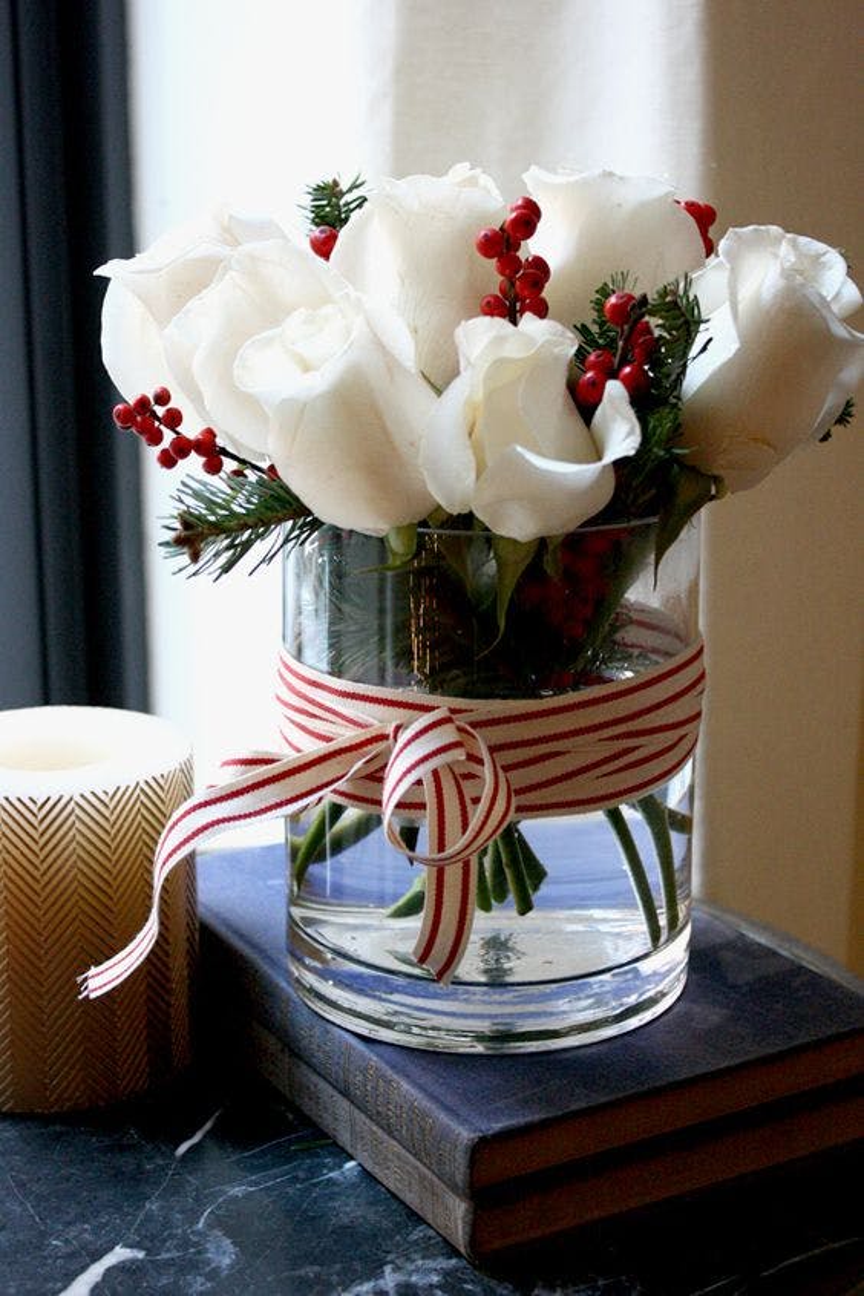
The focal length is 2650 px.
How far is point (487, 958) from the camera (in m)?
0.807
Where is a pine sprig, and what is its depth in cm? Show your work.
Pixel: (235, 521)
Opposite edges: (167, 529), (314, 517)
Span in the image = sqrt((314 - 167)^2 + (529 - 517)^2) = 147 px
Real span: about 4.5 cm
Distance from the camera = focal length * real span / span in the image = 2650 * 4.5 / 147 = 81.1 cm
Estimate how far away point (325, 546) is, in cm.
80.5
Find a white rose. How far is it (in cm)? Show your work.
Pixel: (343, 414)
Opposite edges: (297, 310), (389, 527)
Span in the image = sqrt((389 - 297)^2 + (527 - 310)^2) = 236 px
Real span: about 6.5 cm
Distance from the camera = focal length * real span / span in the image = 2650 * 6.5 / 236 = 73.0 cm
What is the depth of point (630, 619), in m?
0.803
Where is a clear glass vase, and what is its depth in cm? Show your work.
Pixel: (538, 870)
Opposite edges: (487, 535), (497, 1050)
Span in the image = sqrt((497 - 487)^2 + (1050 - 535)^2) = 515 px
Real span: about 15.7 cm
Distance from the camera = focal length * real span / span in the image = 2650 * 15.7 / 515 = 80.8 cm
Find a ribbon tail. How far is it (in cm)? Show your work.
Pixel: (229, 814)
Opposite edges: (78, 979), (379, 728)
Span in the image = sqrt((379 - 78)^2 + (979 - 728)^2) = 392 px
Real span: about 11.8 cm
Distance from the camera = focal length * real span / span in the image = 2650 * 11.8 / 392 = 79.8 cm
